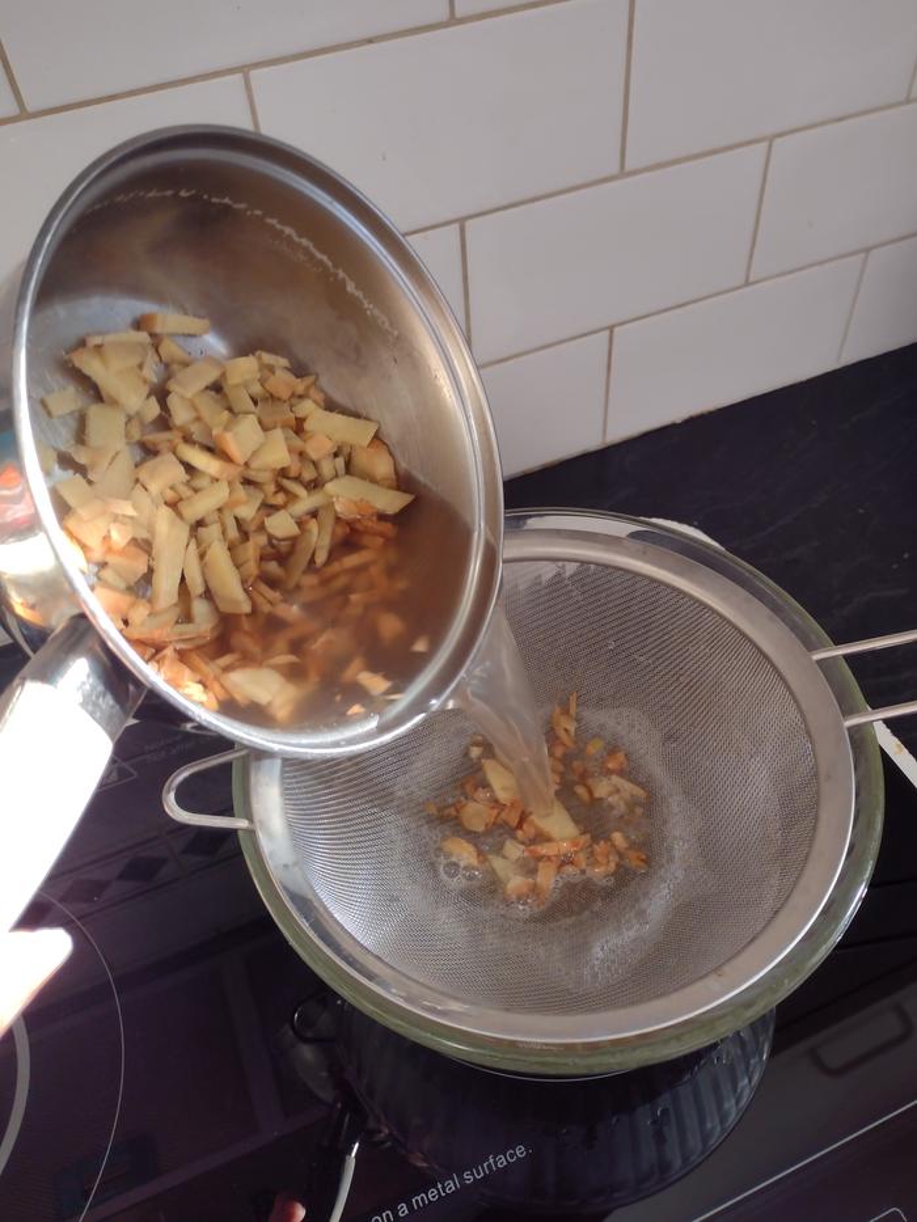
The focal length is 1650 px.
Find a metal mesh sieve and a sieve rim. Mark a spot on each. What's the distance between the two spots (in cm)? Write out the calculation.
Metal mesh sieve: pixel (692, 769), depth ≈ 64.4 cm
Sieve rim: pixel (721, 976), depth ≈ 52.2 cm
Offset in the image plane ≈ 5.4 cm
Depth offset = 64.4 − 52.2 = 12.2 cm
Straight-line distance = √(offset in the image plane² + depth offset²) = √(5.4² + 12.2²) = 13.3 cm
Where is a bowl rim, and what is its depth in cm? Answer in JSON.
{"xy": [663, 1034], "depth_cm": 50.7}
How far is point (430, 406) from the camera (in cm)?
52.1
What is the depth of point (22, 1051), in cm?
54.2
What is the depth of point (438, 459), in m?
0.53
